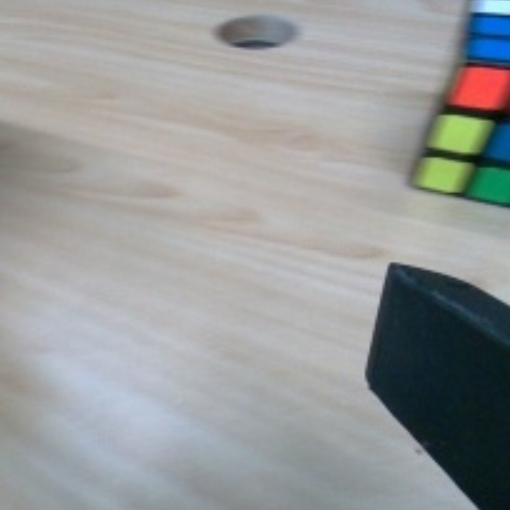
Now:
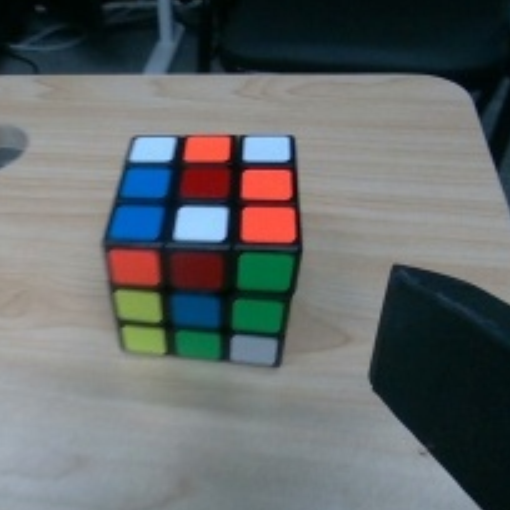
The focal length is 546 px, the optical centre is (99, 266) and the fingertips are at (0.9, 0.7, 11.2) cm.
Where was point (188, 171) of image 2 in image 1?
out of view
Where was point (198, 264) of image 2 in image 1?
out of view
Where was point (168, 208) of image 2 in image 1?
out of view
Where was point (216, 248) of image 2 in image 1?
out of view
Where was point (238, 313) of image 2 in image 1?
out of view
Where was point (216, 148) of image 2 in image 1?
out of view
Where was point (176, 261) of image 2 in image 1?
out of view
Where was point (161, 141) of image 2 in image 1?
[508, 2]
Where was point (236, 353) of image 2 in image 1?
out of view
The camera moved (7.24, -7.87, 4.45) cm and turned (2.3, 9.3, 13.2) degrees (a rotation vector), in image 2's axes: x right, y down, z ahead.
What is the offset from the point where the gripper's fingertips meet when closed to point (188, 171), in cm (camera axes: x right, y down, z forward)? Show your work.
Match in image 1: out of view, so can't triangulate
Depth by eye ≈ 17.3 cm
Right of the camera = (x - centre x) · depth / focal length = (188 - 99) · 17.3 / 546 = 2.8 cm
Down from the camera = (y - centre y) · depth / focal length = (171 - 266) · 17.3 / 546 = -3.0 cm
From the fingertips = (right, down, depth) - fingertips = (2.8, -3.0, 17.3) - (0.9, 0.7, 11.2) = (1.9, -3.7, 6.1) cm
Would the fingertips close on that exact spot? no
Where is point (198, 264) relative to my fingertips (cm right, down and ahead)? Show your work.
Match in image 1: out of view, so can't triangulate
Depth by eye ≈ 15.5 cm
Right of the camera = (x - centre x) · depth / focal length = (198 - 99) · 15.5 / 546 = 2.8 cm
Down from the camera = (y - centre y) · depth / focal length = (264 - 266) · 15.5 / 546 = -0.1 cm
From the fingertips = (right, down, depth) - fingertips = (2.8, -0.1, 15.5) - (0.9, 0.7, 11.2) = (1.9, -0.8, 4.3) cm
Would the fingertips close on that exact spot? no
